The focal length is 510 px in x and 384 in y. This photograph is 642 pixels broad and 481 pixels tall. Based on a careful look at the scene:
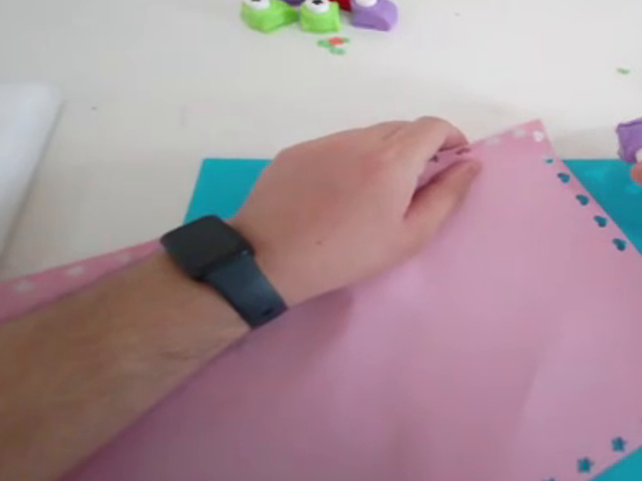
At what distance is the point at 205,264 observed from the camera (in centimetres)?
24.2

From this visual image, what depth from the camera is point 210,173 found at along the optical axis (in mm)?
325

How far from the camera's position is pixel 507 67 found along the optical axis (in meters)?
0.321

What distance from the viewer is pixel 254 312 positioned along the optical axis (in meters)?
0.247

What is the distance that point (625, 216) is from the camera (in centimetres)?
27.0

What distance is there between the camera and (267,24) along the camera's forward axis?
0.343 m

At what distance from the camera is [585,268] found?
0.878 ft

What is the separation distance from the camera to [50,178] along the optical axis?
33.6cm
